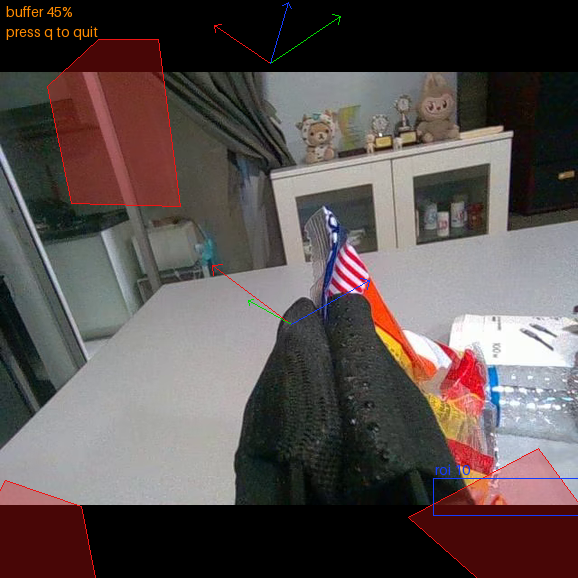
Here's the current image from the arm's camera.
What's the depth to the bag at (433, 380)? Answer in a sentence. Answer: Looking through the camera, the bag at (433, 380) is about 14.0 cm away.
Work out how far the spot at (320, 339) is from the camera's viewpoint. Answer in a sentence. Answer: The scene depth at the spot at (320, 339) is 7.4 cm.
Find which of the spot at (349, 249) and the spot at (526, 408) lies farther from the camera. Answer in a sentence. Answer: In this photo, of the spot at (349, 249) and the spot at (526, 408), the more distant one is the spot at (526, 408).
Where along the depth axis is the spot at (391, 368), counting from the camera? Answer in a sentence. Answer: From the lens, the spot at (391, 368) is about 6.8 cm away.
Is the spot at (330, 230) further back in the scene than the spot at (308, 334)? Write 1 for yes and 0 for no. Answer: 1
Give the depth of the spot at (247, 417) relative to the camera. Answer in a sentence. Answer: The scene depth at the spot at (247, 417) is 6.7 cm.
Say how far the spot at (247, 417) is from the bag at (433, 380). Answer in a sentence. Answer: The segment joining the spot at (247, 417) and the bag at (433, 380) has a length of 9.7 cm.
